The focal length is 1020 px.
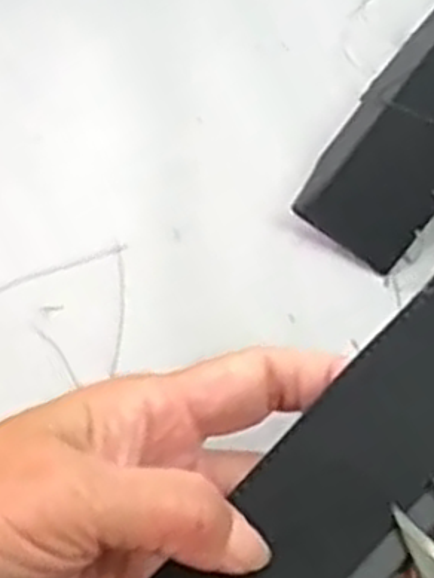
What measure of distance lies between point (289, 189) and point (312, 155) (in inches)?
0.60

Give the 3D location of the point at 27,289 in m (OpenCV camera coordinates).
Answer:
(-0.068, 0.000, 0.372)

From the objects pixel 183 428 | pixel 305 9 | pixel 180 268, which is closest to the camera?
pixel 183 428

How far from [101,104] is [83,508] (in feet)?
0.69

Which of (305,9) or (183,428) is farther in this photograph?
(305,9)

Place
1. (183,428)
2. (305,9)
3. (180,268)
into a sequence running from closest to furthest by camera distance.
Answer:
1. (183,428)
2. (180,268)
3. (305,9)

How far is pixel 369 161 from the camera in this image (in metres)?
0.38

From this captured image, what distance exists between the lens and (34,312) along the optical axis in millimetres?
369

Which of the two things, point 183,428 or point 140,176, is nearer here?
point 183,428

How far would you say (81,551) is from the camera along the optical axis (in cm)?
23.4

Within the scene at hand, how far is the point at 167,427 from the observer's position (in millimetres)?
267

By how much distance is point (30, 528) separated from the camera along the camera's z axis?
228mm

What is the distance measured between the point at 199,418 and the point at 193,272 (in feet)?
0.37

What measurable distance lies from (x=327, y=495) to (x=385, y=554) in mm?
21

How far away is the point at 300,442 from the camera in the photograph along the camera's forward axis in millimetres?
271

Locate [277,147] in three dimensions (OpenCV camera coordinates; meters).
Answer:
(0.023, -0.053, 0.389)

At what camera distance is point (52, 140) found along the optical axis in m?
0.40

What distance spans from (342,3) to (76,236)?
14.8 centimetres

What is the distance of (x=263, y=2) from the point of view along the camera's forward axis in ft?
1.40

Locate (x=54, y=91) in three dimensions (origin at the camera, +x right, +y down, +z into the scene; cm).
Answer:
(-6.3, -7.6, 40.3)

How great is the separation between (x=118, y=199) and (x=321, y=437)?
14.9 centimetres

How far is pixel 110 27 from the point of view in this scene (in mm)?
416
